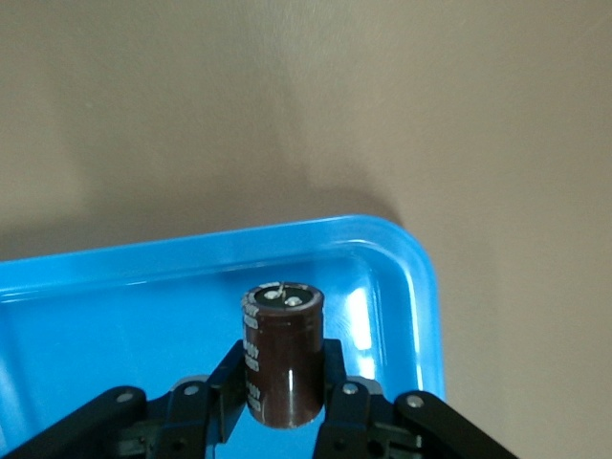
1. Between the point at <412, 295> and the point at <544, 371>, what's closest to the camera? Answer in a sentence.
Of the point at <412, 295> and the point at <544, 371>, the lower depth value goes to the point at <412, 295>.
2. How much depth separates the point at <109, 446> from the point at <236, 208>? Answer in a sentence.
Measured from the camera, the point at <236, 208> sits behind the point at <109, 446> by 8.8 centimetres.
3. At what distance from the camera does the point at <438, 99> appear? Answer in a sentence.
The camera is separated from the point at <438, 99> by 17.6 centimetres.
4. I'm trying to tell which is farther from the camera, the point at <73, 270> or the point at <222, 338>. Answer in a sentence.
When the point at <73, 270> and the point at <222, 338> are compared by camera distance, the farther is the point at <222, 338>.
5. Measure the straight-line distance from the point at <109, 446> to the point at <222, 338>. Answer in a sentence.
Measured in 3D, the distance from the point at <109, 446> to the point at <222, 338> is 9.8 centimetres.
6. How far off is the point at <412, 295> from the point at <236, 208>? Answer in a sentence.
The 3D distance between the point at <236, 208> and the point at <412, 295> comes to 9.3 centimetres.
